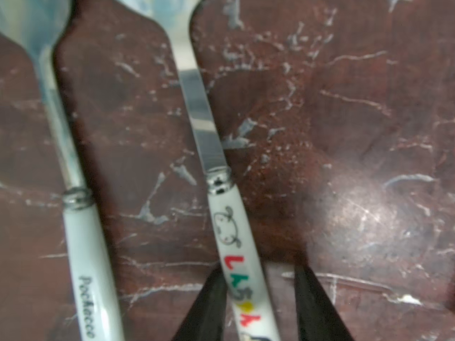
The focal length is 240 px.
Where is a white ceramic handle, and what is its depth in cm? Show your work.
Position in the image: (251, 305)
Opposite edges: (225, 278), (261, 269)
Span in the image = sqrt((261 - 225)**2 + (278 - 269)**2) = 37 px
Physical span ~ 1.3 cm
Depth = focal length * physical span / span in the image = 240 * 1.3 / 37 = 8.4 cm
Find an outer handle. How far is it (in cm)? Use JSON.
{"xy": [100, 321], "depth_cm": 8.9}
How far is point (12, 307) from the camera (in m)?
0.106
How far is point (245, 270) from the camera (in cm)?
8.0
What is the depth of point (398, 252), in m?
0.091
